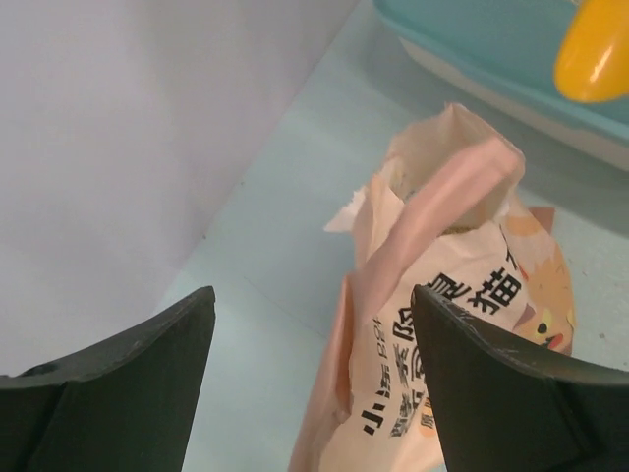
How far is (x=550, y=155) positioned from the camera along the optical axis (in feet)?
1.312

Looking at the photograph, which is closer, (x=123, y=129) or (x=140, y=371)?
(x=140, y=371)

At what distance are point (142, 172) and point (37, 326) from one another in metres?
0.202

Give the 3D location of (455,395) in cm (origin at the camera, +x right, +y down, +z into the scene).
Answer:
(3.6, 4.3, 10.4)

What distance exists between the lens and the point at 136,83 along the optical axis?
14.51 inches

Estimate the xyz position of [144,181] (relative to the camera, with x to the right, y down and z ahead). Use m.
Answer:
(-0.201, -0.063, 0.428)

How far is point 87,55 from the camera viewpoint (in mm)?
326

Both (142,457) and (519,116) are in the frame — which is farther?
(519,116)

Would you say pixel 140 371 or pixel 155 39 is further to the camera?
pixel 155 39

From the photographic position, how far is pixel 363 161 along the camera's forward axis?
479 millimetres

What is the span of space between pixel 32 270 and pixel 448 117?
1.338 ft

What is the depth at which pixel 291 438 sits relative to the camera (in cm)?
41.2

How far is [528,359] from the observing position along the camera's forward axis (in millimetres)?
81

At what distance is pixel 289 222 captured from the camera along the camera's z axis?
49.3 cm

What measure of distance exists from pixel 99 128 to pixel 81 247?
130mm

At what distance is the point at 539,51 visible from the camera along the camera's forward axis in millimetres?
312

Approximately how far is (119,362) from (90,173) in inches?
14.39
